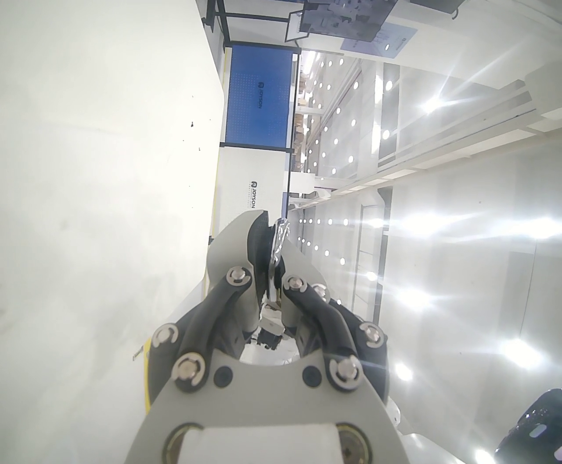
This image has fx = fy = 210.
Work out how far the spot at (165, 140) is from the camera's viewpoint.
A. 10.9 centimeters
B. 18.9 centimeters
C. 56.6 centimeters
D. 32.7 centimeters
D. 32.7 centimeters
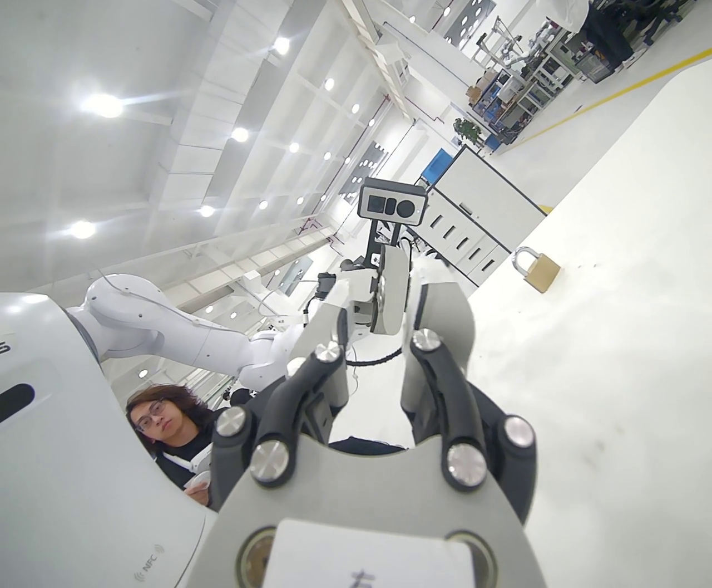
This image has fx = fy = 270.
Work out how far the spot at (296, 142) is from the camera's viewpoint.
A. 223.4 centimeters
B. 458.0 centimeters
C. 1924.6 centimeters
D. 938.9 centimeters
B. 458.0 centimeters
